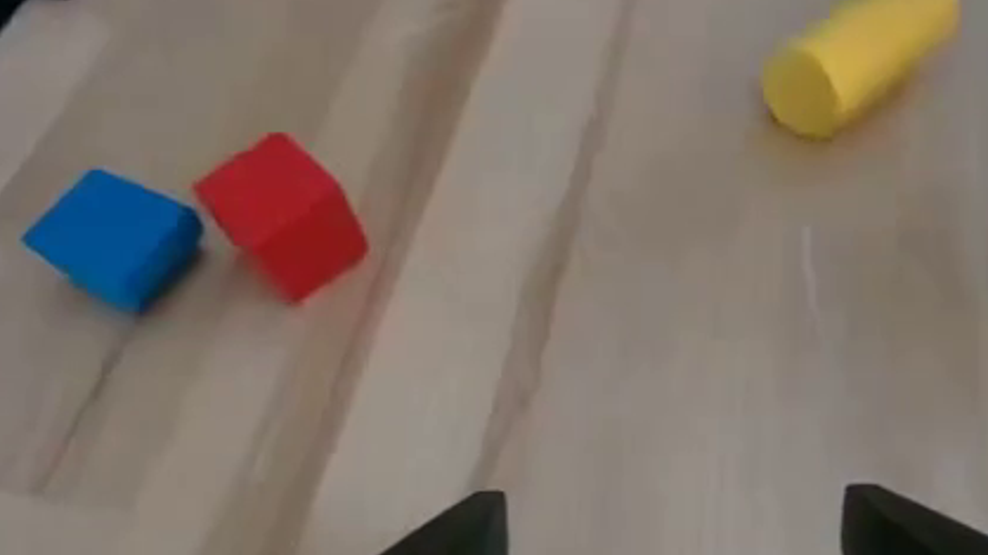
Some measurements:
Determine which of the yellow block near (859, 53) and the red cube near (275, 199) is closer to the gripper's fingertips and name it.

red cube

To line up with the blue cube near (117, 234), does the gripper go right or left?

left

If the gripper has to get away from the blue cube near (117, 234), which way should it move vertically in the image, down or up?

down

